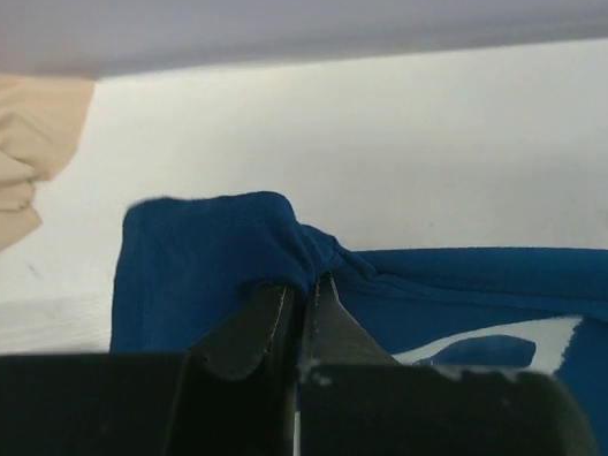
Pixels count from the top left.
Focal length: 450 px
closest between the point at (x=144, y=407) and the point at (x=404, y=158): The point at (x=144, y=407)
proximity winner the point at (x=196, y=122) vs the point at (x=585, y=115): The point at (x=196, y=122)
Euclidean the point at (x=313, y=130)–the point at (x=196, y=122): 0.13 metres
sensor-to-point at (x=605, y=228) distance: 0.57 metres
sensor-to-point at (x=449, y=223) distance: 0.53 metres
